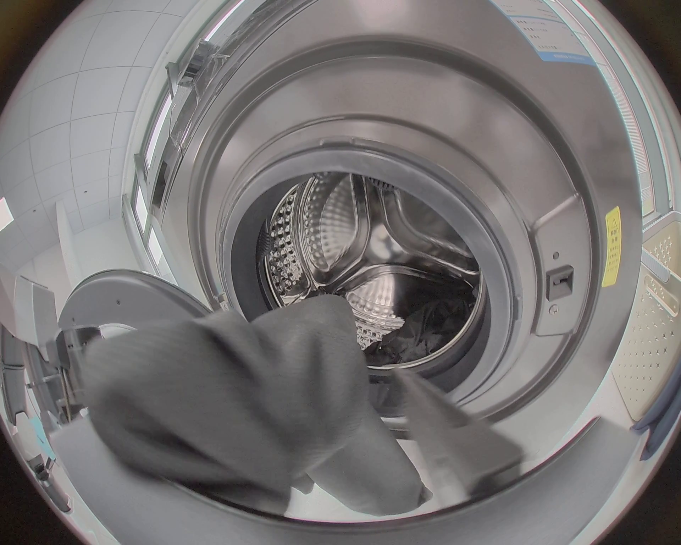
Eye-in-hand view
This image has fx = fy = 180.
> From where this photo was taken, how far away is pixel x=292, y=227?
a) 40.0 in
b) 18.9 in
b
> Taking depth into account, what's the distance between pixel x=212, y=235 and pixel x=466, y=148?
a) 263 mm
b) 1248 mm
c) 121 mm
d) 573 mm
a
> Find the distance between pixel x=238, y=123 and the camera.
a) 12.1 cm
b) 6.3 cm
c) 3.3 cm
a
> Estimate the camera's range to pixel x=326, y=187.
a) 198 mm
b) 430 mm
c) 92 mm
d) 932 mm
b
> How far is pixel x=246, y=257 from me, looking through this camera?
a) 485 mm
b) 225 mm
b
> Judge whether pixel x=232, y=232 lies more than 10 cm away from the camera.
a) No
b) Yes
b
